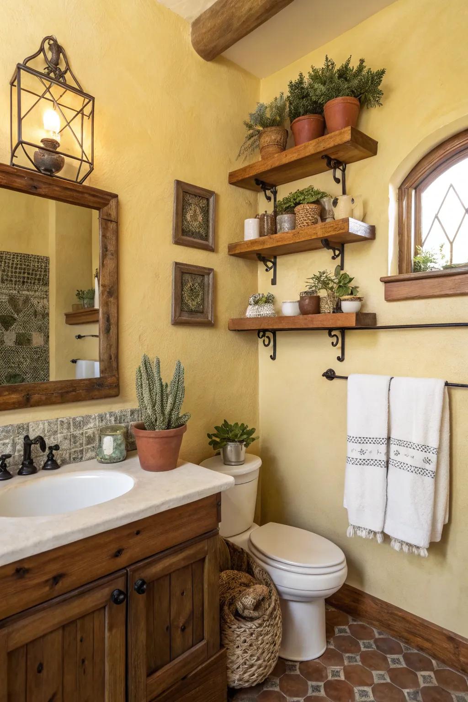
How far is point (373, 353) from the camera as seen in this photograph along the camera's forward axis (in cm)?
184

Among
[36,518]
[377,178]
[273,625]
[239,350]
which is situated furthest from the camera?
[239,350]

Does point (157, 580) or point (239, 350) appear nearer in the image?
point (157, 580)

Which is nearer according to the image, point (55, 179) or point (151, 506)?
point (151, 506)

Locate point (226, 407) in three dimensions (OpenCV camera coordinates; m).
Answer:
(-0.04, 0.29, 2.15)

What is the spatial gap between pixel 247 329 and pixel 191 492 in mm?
1003

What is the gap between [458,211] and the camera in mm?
1658

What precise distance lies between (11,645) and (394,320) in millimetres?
1636

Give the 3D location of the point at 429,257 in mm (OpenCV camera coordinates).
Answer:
(791, -377, 1683)

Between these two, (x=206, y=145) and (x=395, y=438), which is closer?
(x=395, y=438)

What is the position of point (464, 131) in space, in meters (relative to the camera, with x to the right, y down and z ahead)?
(0.90, -0.86, 1.62)

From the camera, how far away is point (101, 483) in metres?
1.41

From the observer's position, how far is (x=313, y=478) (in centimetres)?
207

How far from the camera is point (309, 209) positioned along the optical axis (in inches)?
73.4

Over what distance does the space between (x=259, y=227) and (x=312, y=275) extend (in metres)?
0.37

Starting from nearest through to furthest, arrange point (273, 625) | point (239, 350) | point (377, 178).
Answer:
point (273, 625), point (377, 178), point (239, 350)

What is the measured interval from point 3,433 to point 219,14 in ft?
6.25

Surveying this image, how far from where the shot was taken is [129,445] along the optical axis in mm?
1684

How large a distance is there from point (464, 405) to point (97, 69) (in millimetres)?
1904

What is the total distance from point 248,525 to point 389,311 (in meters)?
1.16

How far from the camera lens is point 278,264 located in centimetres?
224

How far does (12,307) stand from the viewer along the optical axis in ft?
4.53

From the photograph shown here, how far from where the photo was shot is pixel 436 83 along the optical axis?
1.62 metres
